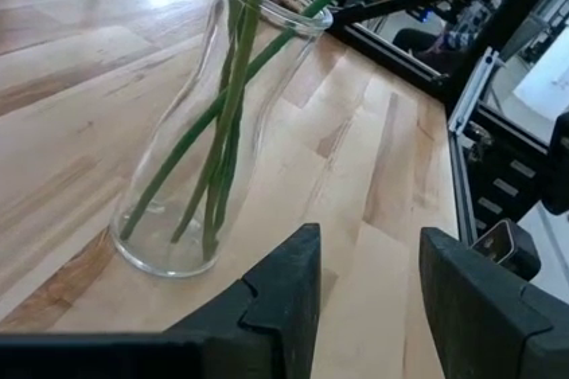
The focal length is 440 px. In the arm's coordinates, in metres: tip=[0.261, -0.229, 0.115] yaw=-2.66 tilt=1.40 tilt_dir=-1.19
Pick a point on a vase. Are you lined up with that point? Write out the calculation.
Vase: pixel (186, 194)
Where the gripper would land if lowered straight down: below the image
Offset right in the image ≈ -0.047 m
Offset up in the image ≈ 0.083 m
Image right, in the arm's axes = (cos(yaw), sin(yaw)) = (cos(-2.66), sin(-2.66)) = (-0.886, -0.463)
Image up, in the arm's axes = (-sin(yaw), cos(yaw)) = (0.463, -0.886)
Move = offset right × image right + offset up × image up = -0.047 × (-0.886, -0.463) + 0.083 × (0.463, -0.886) = (0.080, -0.052) m
Target = tip + move = (0.261, -0.229) + (0.080, -0.052) = (0.341, -0.281) m
Distance to move = √(0.080² + (-0.052)²) = 0.095 m
Lined up (within 0.02 m)? 0.095 ≥ 0.02, so no
